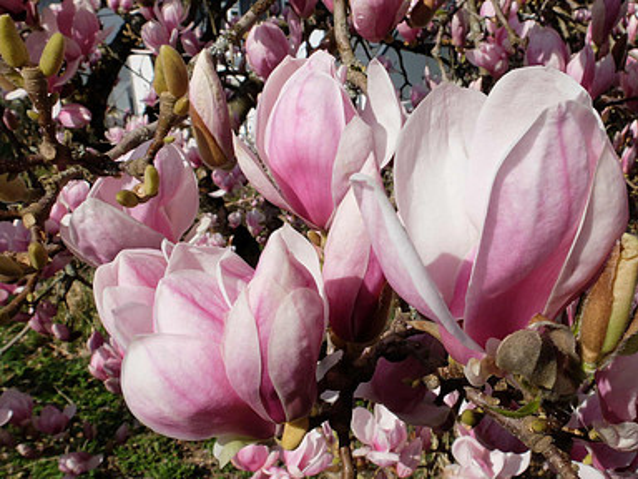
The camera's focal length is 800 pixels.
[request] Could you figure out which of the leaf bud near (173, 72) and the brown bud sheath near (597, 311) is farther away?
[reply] leaf bud
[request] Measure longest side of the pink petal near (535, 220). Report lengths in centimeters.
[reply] 7.6
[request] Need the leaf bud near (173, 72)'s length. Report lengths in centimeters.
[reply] 2.4
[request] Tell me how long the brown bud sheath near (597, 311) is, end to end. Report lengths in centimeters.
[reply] 3.9
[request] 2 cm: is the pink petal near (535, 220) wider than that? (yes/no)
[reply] Yes
